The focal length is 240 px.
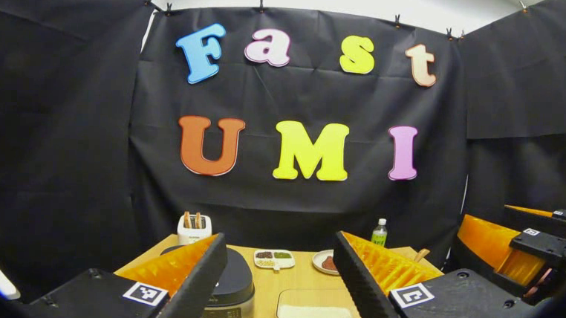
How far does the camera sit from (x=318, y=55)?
3.307 ft

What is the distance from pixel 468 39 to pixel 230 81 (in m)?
1.42

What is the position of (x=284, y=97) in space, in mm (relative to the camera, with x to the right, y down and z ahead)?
(4, -311, 1030)

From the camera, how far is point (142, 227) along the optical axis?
3.272 ft

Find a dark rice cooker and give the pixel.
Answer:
[228,293]

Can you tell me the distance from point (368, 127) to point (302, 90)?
360 millimetres

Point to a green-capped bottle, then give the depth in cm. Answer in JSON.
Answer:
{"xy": [379, 232], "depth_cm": 81.5}

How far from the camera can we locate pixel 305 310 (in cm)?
51.5

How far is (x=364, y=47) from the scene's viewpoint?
1.00m

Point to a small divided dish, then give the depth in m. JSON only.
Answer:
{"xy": [274, 258], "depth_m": 0.840}

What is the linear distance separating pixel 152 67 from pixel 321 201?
3.604ft

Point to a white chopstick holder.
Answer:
[194, 228]

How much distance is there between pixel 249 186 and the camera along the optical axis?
103.8cm

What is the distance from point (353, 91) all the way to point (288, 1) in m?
0.70

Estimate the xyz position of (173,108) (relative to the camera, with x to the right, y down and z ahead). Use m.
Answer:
(-0.517, -0.255, 1.004)

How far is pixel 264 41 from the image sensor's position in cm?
100.0

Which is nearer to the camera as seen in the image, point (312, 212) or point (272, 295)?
point (272, 295)

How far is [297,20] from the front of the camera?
996 millimetres

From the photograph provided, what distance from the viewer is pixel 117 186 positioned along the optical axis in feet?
2.96

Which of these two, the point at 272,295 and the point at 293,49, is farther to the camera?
the point at 293,49
